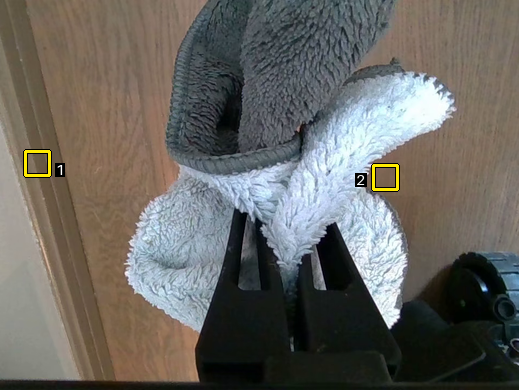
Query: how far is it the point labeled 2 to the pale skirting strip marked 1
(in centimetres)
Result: 46.0
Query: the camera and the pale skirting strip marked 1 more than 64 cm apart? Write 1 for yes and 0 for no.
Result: 0
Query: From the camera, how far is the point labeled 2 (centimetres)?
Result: 49.1
